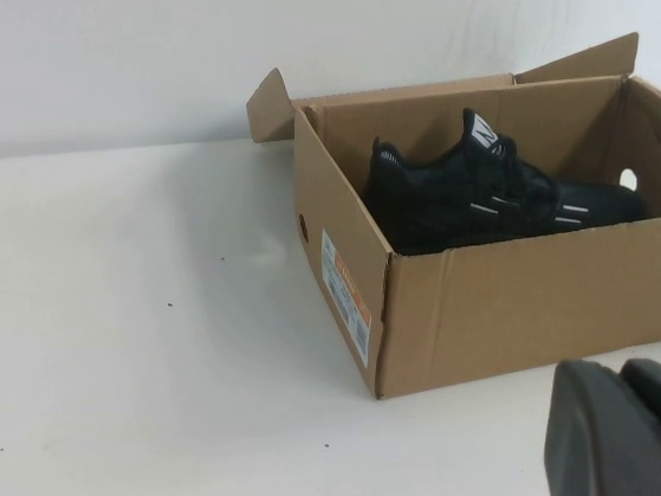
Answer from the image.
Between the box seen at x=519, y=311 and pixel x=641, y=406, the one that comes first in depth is pixel x=641, y=406.
